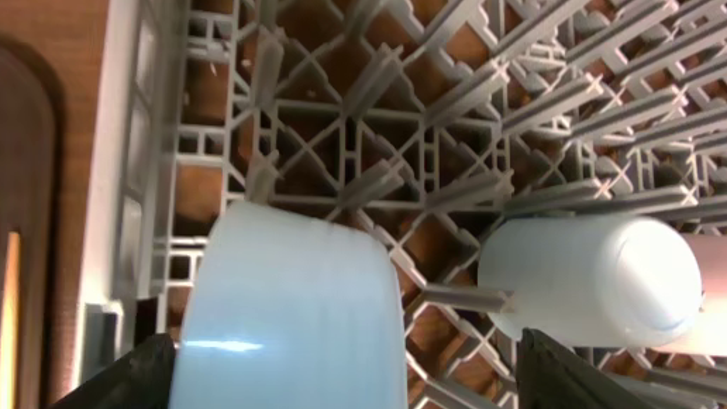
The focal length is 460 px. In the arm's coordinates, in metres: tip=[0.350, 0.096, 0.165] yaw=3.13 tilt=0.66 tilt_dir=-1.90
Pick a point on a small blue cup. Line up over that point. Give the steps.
Small blue cup: pixel (582, 284)
Spot straight below the gripper: (351, 371)
Gap right in the picture ≈ 0.119 m
Gap up in the picture ≈ 0.021 m
Picture right, in the arm's axes = (cos(yaw), sin(yaw)) = (cos(3.13), sin(3.13)) = (-1.000, 0.012)
Picture up, in the arm's axes = (-sin(yaw), cos(yaw)) = (-0.012, -1.000)
Move = gap right × picture right + gap up × picture up = 0.119 × (-1.000, 0.012) + 0.021 × (-0.012, -1.000) = (-0.119, -0.020) m
Goal = tip + move = (0.350, 0.096) + (-0.119, -0.020) = (0.231, 0.076) m
Length of the move = √((-0.119)² + (-0.020)²) = 0.121 m
Already lined up (within 0.02 m)? 0.121 ≥ 0.02, so no
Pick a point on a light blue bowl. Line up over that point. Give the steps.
Light blue bowl: pixel (286, 333)
Spot straight below the gripper: (351, 371)
Gap right in the picture ≈ -0.014 m
Gap up in the picture ≈ 0.009 m
Picture right, in the arm's axes = (cos(yaw), sin(yaw)) = (cos(3.13), sin(3.13)) = (-1.000, 0.012)
Picture up, in the arm's axes = (-sin(yaw), cos(yaw)) = (-0.012, -1.000)
Move = gap right × picture right + gap up × picture up = -0.014 × (-1.000, 0.012) + 0.009 × (-0.012, -1.000) = (0.014, -0.009) m
Goal = tip + move = (0.350, 0.096) + (0.014, -0.009) = (0.364, 0.087) m
Length of the move = √(0.014² + (-0.009)²) = 0.017 m
Already lined up (within 0.02 m)? 0.017 < 0.02, so yes
